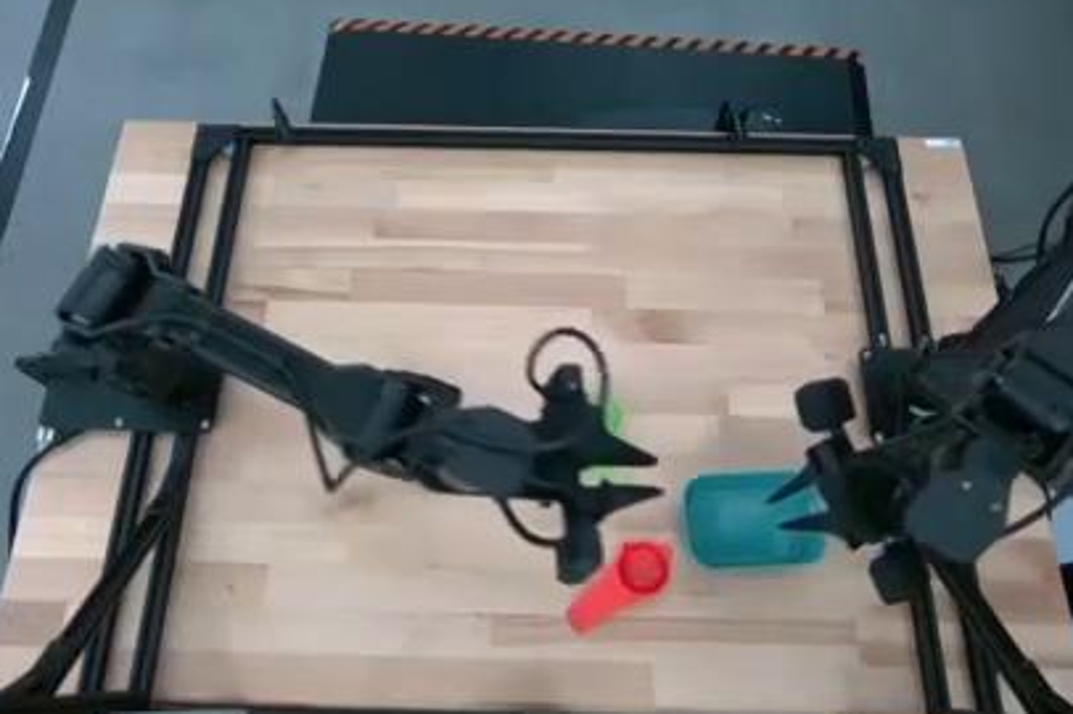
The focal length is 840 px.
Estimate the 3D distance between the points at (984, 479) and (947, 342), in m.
0.38
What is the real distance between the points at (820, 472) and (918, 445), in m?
0.09
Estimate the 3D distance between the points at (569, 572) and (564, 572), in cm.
0.7
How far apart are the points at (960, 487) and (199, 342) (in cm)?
56.3
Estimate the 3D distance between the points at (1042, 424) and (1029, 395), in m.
0.02
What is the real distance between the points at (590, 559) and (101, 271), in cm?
45.1
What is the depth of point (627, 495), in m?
0.70
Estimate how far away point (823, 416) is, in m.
0.72
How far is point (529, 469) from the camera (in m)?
0.67
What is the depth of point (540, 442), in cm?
67.2
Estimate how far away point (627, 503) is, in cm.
71.8
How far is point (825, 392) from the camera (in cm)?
73.2
